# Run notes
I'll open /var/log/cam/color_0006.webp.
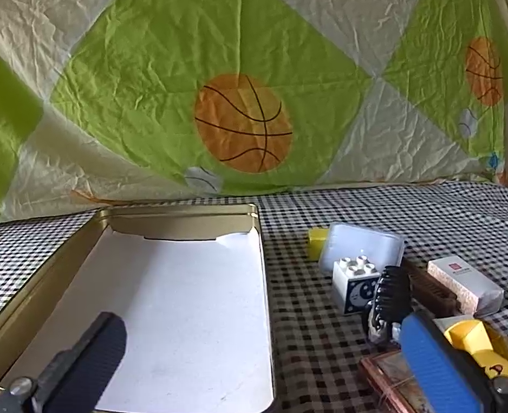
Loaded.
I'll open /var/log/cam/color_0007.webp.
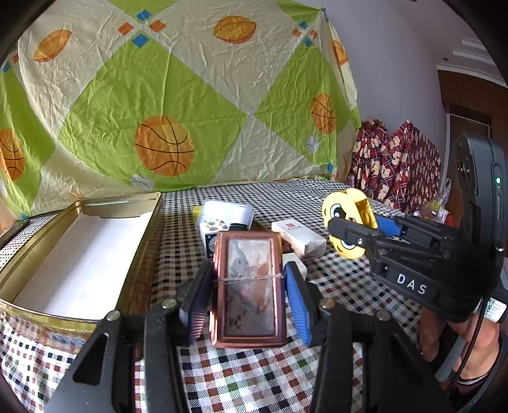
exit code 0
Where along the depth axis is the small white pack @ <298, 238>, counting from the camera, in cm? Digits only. 23.8
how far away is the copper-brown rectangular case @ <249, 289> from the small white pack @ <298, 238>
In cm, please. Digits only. 14.9
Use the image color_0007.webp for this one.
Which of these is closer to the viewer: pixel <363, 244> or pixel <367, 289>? pixel <363, 244>
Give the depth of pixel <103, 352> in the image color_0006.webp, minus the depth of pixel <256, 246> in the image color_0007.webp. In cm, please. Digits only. -3.1
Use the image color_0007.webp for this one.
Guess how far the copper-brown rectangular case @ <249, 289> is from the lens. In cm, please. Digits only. 10.4
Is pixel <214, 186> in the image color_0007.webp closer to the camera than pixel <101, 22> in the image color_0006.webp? nope
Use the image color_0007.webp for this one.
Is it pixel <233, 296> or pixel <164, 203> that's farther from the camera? pixel <164, 203>
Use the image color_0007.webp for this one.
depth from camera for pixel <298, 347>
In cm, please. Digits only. 12.4
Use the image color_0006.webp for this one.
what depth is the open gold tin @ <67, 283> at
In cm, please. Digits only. 28.3
